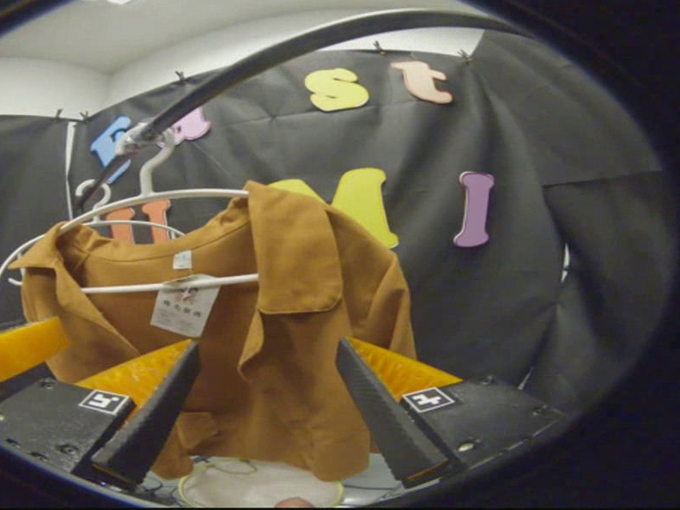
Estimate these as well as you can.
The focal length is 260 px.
Between the shirt at (298, 324) and pixel (84, 150), the nearer to the camera turns out to be the shirt at (298, 324).
The camera sees pixel (104, 252) at a depth of 16.3 centimeters.
The depth of pixel (311, 135) is 62.9 centimeters.
Checking pixel (189, 161) against pixel (395, 271), the farther from the camera turns out to be pixel (189, 161).
The camera depth at pixel (223, 277) is 18.5 centimeters.
A straight line from the shirt at (298, 324) to pixel (223, 277) would be 7.4 centimeters long.
